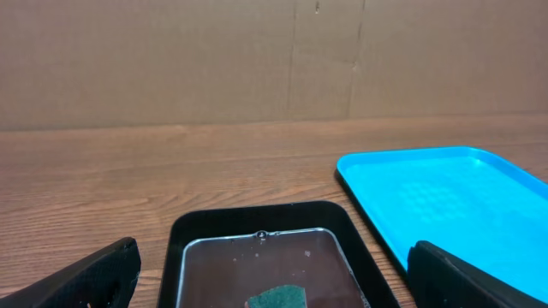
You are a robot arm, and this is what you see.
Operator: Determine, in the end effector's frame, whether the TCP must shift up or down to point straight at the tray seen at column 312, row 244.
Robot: down
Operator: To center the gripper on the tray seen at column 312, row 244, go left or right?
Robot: right
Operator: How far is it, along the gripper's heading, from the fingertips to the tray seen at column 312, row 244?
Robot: 16.9 centimeters
